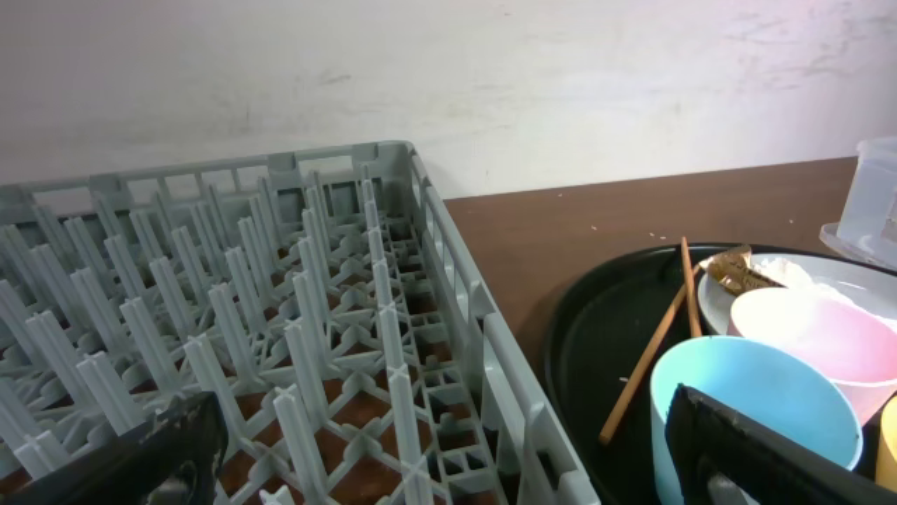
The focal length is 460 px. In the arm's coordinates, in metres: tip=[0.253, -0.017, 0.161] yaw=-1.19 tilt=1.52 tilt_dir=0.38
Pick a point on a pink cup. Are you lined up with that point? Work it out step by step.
Pink cup: at (827, 330)
Spot straight below the gripper: below the picture
Offset right in the picture ≈ 0.210 m
Offset up in the picture ≈ 0.137 m
Picture right, in the arm's axes = (cos(yaw), sin(yaw)) = (cos(-1.19), sin(-1.19)) = (0.372, -0.928)
Picture up, in the arm's axes = (-sin(yaw), cos(yaw)) = (0.928, 0.372)
Move = offset right × picture right + offset up × picture up = 0.210 × (0.372, -0.928) + 0.137 × (0.928, 0.372) = (0.205, -0.144) m
Goal = tip + move = (0.253, -0.017) + (0.205, -0.144) = (0.458, -0.161) m
Length of the move = √(0.205² + (-0.144)²) = 0.251 m
Lined up (within 0.02 m)? 0.251 ≥ 0.02, so no
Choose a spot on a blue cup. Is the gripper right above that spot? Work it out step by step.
Blue cup: at (751, 386)
Spot straight below the gripper: below the picture
Offset right in the picture ≈ 0.148 m
Offset up in the picture ≈ 0.100 m
Picture right, in the arm's axes = (cos(yaw), sin(yaw)) = (cos(-1.19), sin(-1.19)) = (0.372, -0.928)
Picture up, in the arm's axes = (-sin(yaw), cos(yaw)) = (0.928, 0.372)
Move = offset right × picture right + offset up × picture up = 0.148 × (0.372, -0.928) + 0.100 × (0.928, 0.372) = (0.148, -0.100) m
Goal = tip + move = (0.253, -0.017) + (0.148, -0.100) = (0.401, -0.117) m
Length of the move = √(0.148² + (-0.100)²) = 0.179 m
Lined up (within 0.02 m)? 0.179 ≥ 0.02, so no
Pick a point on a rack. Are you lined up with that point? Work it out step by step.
Rack: at (460, 281)
Spot straight below the gripper: below the picture
Offset right in the picture ≈ 0.002 m
Offset up in the picture ≈ 0.182 m
Picture right, in the arm's axes = (cos(yaw), sin(yaw)) = (cos(-1.19), sin(-1.19)) = (0.372, -0.928)
Picture up, in the arm's axes = (-sin(yaw), cos(yaw)) = (0.928, 0.372)
Move = offset right × picture right + offset up × picture up = 0.002 × (0.372, -0.928) + 0.182 × (0.928, 0.372) = (0.170, 0.066) m
Goal = tip + move = (0.253, -0.017) + (0.170, 0.066) = (0.423, 0.049) m
Length of the move = √(0.170² + 0.066²) = 0.182 m
Lined up (within 0.02 m)? 0.182 ≥ 0.02, so no
